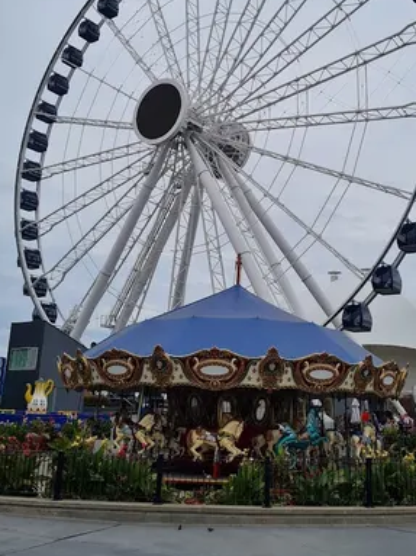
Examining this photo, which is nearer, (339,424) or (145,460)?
(145,460)

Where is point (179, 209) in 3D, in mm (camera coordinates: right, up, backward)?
(-1040, 2452, -26051)

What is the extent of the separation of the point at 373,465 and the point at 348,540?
242 cm

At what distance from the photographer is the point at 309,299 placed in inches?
2518

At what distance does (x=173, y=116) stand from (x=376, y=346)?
37995 millimetres

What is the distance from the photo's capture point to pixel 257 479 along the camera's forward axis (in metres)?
11.5

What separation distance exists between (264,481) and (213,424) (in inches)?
256

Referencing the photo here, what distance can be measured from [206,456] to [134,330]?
12.1 ft

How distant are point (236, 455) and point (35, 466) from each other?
516cm

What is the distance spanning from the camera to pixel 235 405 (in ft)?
57.9

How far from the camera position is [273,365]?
1562cm

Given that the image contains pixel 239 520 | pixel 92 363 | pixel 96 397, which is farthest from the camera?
pixel 96 397

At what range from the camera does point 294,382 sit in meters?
15.9

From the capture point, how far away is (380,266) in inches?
970

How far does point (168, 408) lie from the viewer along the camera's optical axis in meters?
18.6

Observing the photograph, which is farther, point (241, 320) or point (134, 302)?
point (134, 302)

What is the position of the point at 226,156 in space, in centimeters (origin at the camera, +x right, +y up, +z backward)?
(66, 431, -2546)

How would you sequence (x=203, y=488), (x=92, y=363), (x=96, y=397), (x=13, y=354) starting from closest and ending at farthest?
(x=203, y=488) → (x=92, y=363) → (x=96, y=397) → (x=13, y=354)

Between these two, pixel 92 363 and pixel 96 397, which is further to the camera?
pixel 96 397

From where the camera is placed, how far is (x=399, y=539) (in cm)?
944

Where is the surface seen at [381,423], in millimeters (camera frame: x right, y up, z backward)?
(6558, -5441, -27592)

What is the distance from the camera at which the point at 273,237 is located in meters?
24.4

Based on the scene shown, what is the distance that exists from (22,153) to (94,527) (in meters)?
23.5
